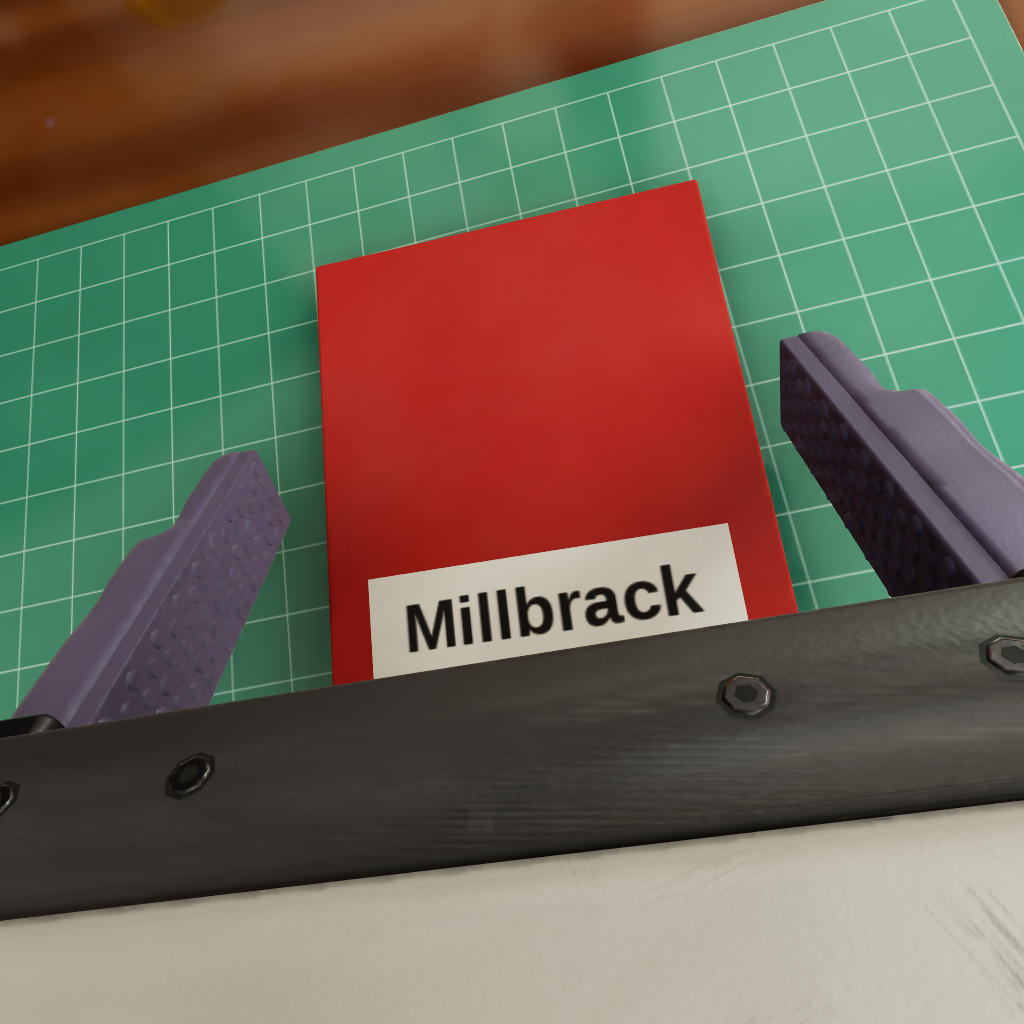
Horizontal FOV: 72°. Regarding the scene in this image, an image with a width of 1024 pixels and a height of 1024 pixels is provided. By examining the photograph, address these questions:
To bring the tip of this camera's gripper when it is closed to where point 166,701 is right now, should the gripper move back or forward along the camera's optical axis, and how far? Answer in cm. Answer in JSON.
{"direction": "back", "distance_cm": 4.2}

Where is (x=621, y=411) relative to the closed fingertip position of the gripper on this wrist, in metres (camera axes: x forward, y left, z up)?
(0.015, -0.025, 0.008)

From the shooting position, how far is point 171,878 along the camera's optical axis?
5.7 cm

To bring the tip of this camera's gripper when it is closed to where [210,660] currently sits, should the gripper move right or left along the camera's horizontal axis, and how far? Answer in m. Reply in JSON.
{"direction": "left", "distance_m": 0.053}

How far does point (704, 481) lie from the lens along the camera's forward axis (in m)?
0.159

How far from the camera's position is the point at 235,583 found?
136mm

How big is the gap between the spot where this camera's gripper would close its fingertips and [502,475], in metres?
0.019

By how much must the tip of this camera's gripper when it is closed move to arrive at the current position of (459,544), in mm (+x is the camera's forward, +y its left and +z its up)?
(14, 13, -24)

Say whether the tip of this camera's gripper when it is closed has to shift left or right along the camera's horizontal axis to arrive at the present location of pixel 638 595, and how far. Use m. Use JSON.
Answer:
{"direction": "right", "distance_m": 0.027}

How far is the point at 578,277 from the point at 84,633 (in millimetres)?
134

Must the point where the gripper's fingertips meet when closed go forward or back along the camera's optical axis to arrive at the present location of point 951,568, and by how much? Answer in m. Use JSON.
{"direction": "back", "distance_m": 0.068}

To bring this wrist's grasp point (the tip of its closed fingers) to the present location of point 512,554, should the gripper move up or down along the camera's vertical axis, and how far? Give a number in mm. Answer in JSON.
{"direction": "down", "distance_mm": 26}

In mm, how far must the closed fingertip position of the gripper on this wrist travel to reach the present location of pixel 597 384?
31

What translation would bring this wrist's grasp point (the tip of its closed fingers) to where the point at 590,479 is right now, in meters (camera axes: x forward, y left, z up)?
(0.012, -0.018, -0.009)

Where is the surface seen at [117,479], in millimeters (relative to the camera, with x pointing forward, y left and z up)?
(206, 116, 10)

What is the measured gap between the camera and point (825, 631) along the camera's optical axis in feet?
0.203

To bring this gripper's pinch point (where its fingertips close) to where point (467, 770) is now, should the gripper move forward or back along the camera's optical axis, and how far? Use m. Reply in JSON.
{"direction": "back", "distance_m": 0.093}

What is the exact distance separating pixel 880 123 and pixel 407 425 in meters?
0.151

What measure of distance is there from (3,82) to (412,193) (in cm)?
18.5

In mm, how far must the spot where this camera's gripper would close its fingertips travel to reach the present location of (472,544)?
29
